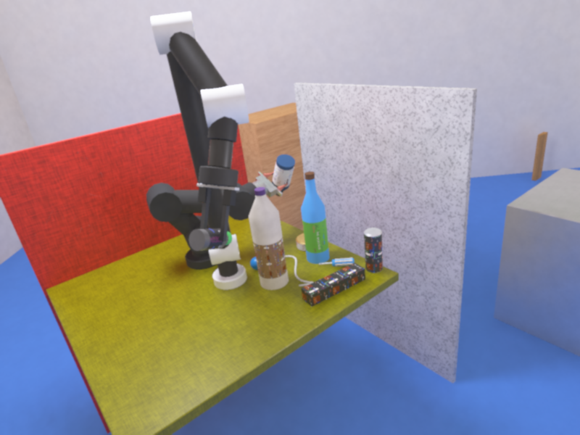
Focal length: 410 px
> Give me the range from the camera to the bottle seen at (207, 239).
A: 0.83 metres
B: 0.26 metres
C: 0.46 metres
A
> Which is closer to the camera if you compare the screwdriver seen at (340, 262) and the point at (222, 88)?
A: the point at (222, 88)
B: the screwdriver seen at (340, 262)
A
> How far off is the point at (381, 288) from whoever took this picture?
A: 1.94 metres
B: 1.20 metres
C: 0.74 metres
B
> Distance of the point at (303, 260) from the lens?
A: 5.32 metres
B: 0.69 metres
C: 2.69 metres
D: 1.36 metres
D
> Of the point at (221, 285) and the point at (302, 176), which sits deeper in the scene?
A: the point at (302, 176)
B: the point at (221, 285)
A
